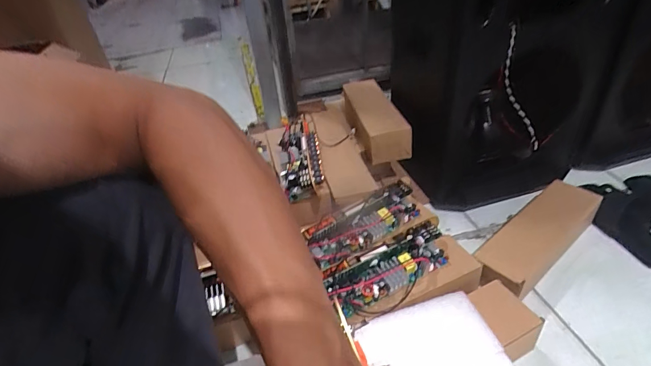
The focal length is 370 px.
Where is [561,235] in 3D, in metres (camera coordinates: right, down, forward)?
(0.432, 0.096, 0.677)

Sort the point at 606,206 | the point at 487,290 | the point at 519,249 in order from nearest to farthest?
the point at 487,290
the point at 519,249
the point at 606,206

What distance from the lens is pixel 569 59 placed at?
2.511ft

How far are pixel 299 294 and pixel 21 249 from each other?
0.506 feet

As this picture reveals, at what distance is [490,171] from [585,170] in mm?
272

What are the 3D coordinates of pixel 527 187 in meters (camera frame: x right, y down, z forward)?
(0.492, 0.010, 0.902)

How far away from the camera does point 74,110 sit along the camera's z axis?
200mm

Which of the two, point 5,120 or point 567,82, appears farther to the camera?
point 567,82

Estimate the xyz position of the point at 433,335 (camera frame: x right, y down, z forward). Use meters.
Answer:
(0.084, 0.119, 0.290)

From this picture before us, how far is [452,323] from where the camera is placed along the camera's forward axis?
292 millimetres

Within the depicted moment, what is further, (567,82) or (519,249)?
(567,82)

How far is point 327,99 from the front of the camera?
4.628 feet

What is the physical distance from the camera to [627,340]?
22.93 inches

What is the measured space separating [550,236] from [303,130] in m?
0.525

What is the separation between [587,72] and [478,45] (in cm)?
27.2

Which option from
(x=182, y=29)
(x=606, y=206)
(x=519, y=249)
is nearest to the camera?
(x=519, y=249)

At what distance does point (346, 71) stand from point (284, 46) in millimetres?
259

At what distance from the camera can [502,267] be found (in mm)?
646

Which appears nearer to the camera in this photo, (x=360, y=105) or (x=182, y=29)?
(x=360, y=105)

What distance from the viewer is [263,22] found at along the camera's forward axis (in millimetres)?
1135

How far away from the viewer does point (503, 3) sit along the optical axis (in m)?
0.643

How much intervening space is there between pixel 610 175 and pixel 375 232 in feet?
2.179

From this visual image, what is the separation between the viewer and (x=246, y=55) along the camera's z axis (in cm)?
202.2
